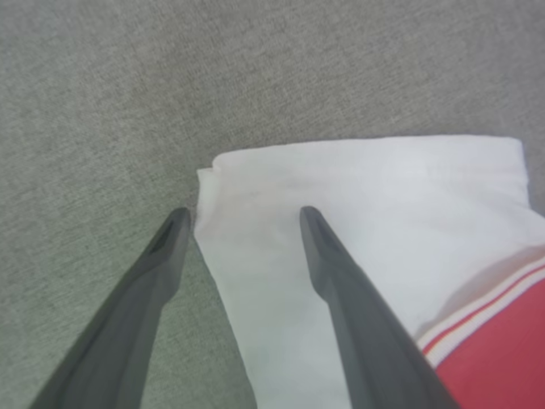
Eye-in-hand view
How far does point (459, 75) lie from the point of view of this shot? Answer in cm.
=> 12.3
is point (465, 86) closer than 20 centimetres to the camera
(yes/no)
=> yes
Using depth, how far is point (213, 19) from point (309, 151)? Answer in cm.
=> 6.6
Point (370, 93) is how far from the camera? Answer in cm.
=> 11.7
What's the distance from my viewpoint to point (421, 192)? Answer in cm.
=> 12.1
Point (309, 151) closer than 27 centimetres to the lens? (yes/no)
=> yes
